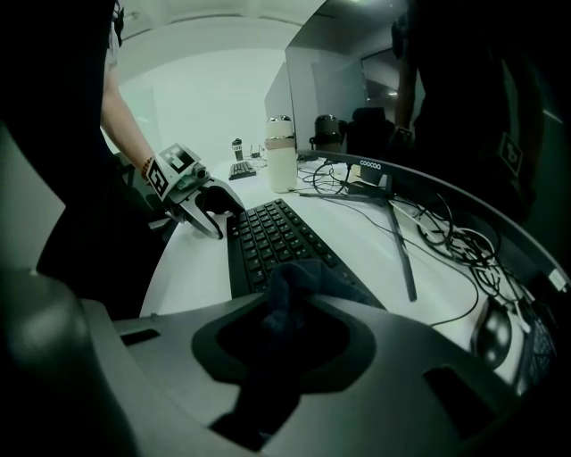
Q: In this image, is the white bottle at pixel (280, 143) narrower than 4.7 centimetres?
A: No.
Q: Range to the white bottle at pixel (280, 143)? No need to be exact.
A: Approximately 31 centimetres.
